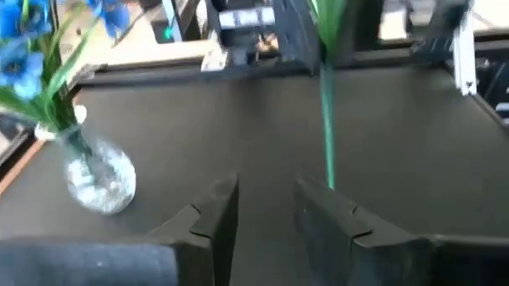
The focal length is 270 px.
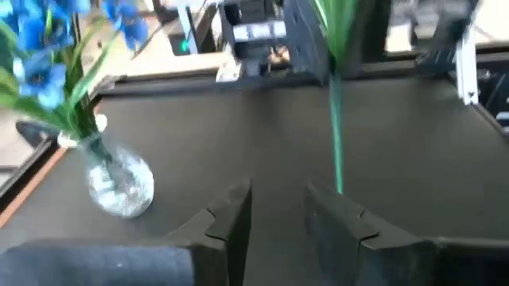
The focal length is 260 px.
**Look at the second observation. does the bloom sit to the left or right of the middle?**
Left.

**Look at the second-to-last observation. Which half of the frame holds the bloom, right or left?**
Left.

